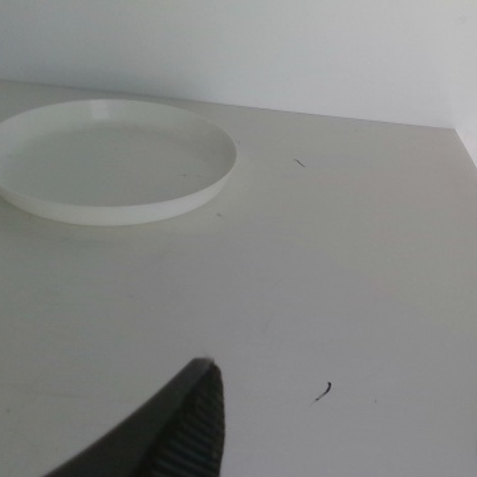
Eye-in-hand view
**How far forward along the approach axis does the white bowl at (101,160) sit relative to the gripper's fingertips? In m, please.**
0.374 metres forward.

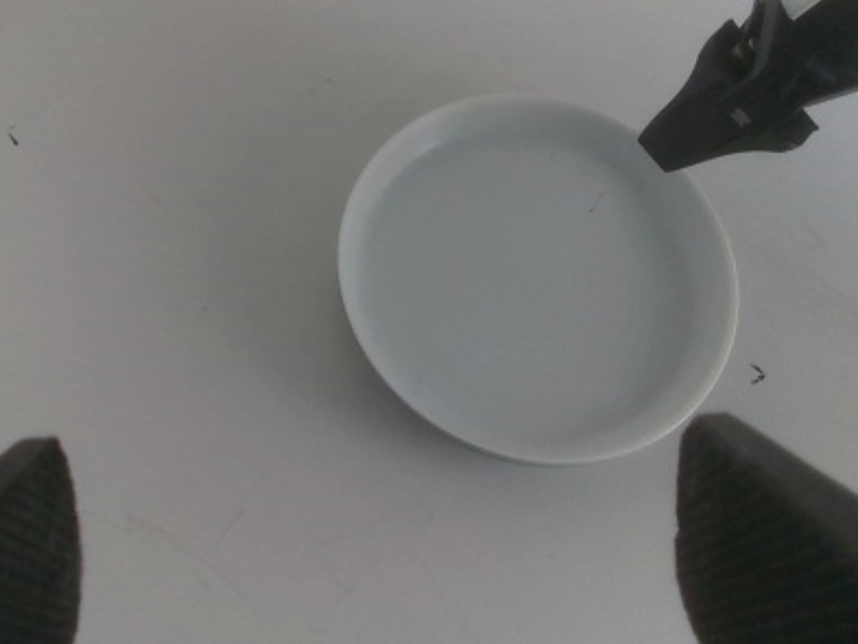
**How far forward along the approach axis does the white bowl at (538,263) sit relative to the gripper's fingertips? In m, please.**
0.355 metres forward.

